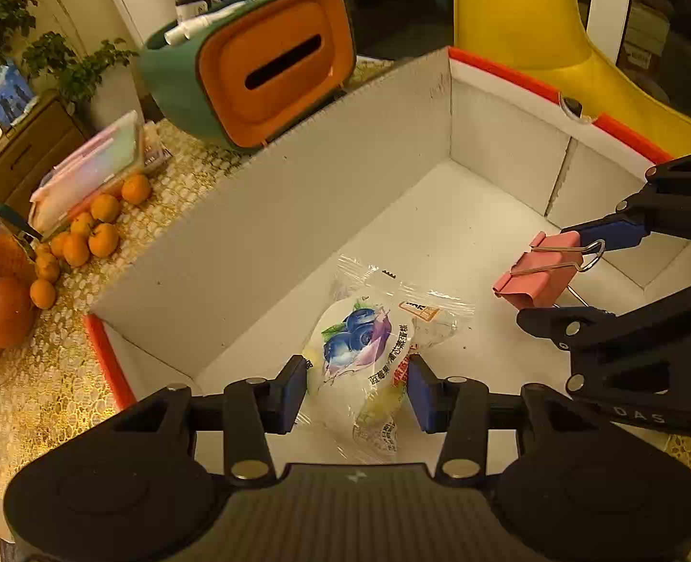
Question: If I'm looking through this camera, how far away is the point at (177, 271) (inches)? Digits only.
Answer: 6.9

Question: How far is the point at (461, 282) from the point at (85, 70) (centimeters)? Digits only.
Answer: 149.7

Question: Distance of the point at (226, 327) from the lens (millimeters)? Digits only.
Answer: 227

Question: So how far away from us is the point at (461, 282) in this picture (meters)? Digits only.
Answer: 0.232

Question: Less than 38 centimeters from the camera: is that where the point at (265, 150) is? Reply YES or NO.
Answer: YES

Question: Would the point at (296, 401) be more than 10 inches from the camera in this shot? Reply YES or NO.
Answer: NO

